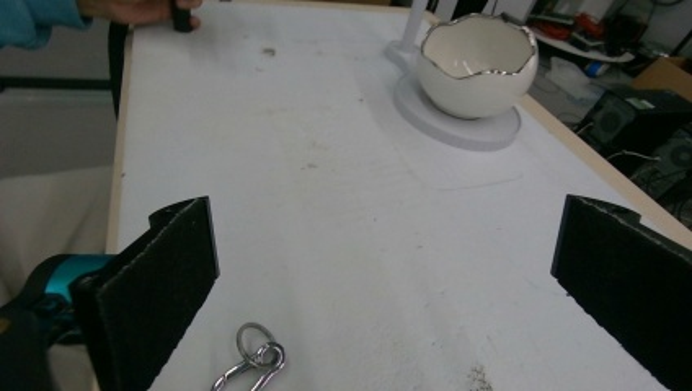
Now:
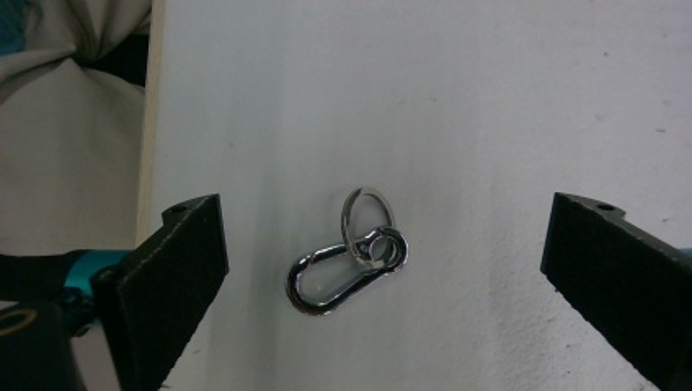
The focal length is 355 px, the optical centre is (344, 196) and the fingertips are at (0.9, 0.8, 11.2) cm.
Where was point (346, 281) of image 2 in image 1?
[251, 386]
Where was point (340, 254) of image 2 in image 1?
[242, 370]
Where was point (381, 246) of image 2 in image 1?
[269, 356]
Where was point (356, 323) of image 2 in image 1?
out of view
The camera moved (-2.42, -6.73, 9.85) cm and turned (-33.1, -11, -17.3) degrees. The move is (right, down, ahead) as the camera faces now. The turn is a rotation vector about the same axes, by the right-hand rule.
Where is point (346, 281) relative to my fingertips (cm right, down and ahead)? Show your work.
In image 1: (251, 386)
Lens distortion: small
Without the rotation = (251, 386) rotated by (33.1, 11, 17.3) degrees = (311, 144)
Parallax in y = 144 - 281 = -137 px
Pixels from centre = 144 - 196 = -52 px
Depth = (focal length * move down - pixels from centre * move ahead) / parallax = (355 * (-6.73) - (-52) * 9.85) / (-137) = (-2389.15 - (-512.2)) / (-137) = -1876.95 / (-137) = 13.7 cm
Right of the camera = (x - centre x) * depth / focal length = (346 - 344) * 13.7 / 355 = 0.1 cm
Down from the camera = (y - centre y) * depth / focal length = (281 - 196) * 13.7 / 355 = 3.3 cm
From the fingertips = (right, down, depth) - fingertips = (0.1, 3.3, 13.7) - (0.9, 0.8, 11.2) = (-0.8, 2.5, 2.5) cm
Is that point where the fingertips would close? no
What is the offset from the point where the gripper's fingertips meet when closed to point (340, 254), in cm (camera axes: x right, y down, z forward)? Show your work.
In image 1: (242, 370)
Lens distortion: small
Without the rotation = (242, 370) rotated by (33.1, 11, 17.3) degrees = (306, 129)
Parallax in y = 129 - 254 = -125 px
Pixels from centre = 129 - 196 = -67 px
Depth = (focal length * move down - pixels from centre * move ahead) / parallax = (355 * (-6.73) - (-67) * 9.85) / (-125) = (-2389.15 - (-659.95)) / (-125) = -1729.2 / (-125) = 13.8 cm
Right of the camera = (x - centre x) * depth / focal length = (340 - 344) * 13.8 / 355 = -0.2 cm
Down from the camera = (y - centre y) * depth / focal length = (254 - 196) * 13.8 / 355 = 2.3 cm
From the fingertips = (right, down, depth) - fingertips = (-0.2, 2.3, 13.8) - (0.9, 0.8, 11.2) = (-1.1, 1.5, 2.6) cm
Is that point where the fingertips would close? no
